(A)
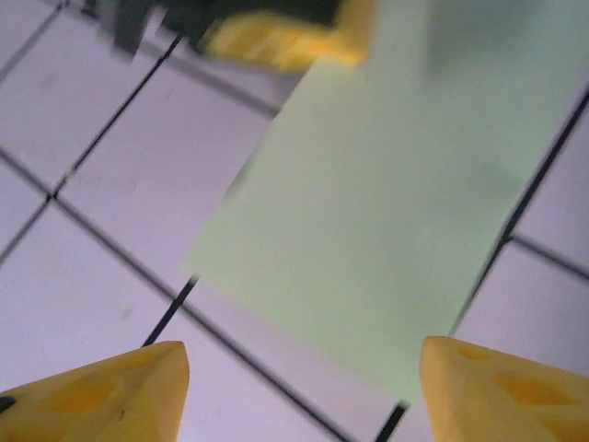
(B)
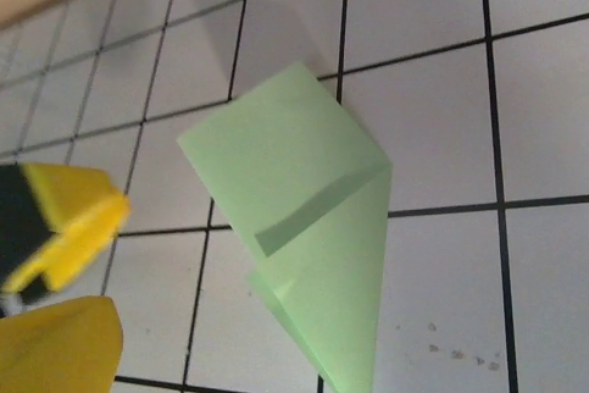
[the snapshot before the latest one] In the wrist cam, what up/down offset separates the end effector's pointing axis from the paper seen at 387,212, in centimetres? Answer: up: 0.8
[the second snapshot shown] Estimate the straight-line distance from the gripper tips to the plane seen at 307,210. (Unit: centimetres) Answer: 19.2
